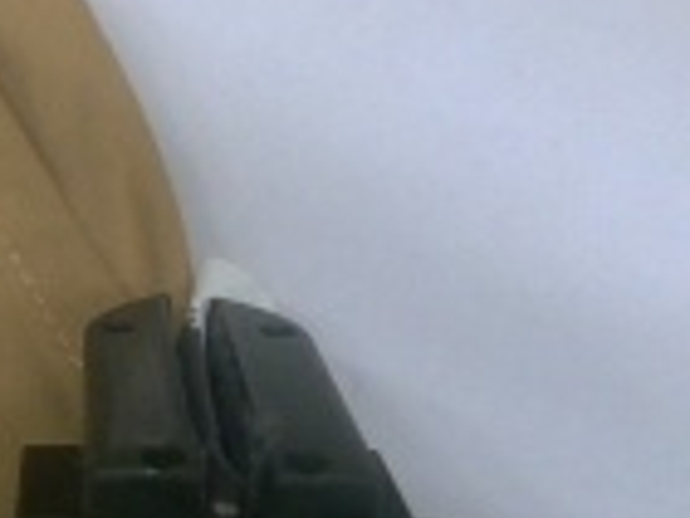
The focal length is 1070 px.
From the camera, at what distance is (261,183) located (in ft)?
0.441

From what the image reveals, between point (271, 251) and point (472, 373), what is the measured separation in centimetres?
2.7

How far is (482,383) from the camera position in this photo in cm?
13.0

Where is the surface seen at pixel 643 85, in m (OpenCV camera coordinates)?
(0.039, -0.023, 0.159)

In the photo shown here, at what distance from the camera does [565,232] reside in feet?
0.471

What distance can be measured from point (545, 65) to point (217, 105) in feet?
0.152

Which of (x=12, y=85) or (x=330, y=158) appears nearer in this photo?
(x=12, y=85)

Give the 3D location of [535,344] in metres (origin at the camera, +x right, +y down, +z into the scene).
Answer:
(0.022, 0.010, 0.134)

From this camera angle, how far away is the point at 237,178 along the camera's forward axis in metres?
0.134

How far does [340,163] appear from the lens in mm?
139

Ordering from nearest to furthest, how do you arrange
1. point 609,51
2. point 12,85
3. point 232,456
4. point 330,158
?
point 232,456, point 12,85, point 330,158, point 609,51

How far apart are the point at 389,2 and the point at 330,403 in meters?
0.083

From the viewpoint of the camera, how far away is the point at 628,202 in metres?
0.149

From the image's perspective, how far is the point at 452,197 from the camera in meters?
0.142

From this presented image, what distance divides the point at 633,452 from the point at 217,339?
0.058 meters

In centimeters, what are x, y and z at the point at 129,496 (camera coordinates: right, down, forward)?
(-1.5, 1.7, 7.4)

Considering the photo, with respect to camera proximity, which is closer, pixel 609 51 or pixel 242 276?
pixel 242 276

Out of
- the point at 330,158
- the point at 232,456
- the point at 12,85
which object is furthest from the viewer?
the point at 330,158

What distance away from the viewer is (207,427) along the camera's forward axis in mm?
86

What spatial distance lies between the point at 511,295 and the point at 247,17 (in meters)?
0.050

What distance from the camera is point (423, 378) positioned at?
128mm
